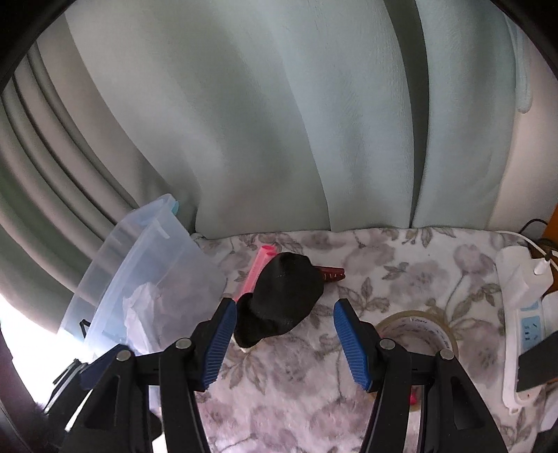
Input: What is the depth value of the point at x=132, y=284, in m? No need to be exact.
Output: 0.18
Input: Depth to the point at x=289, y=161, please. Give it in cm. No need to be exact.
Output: 24
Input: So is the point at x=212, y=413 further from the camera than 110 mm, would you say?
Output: yes
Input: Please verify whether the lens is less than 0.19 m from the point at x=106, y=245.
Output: no
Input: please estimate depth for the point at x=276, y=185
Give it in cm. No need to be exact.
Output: 27
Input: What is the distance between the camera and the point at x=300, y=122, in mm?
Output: 181
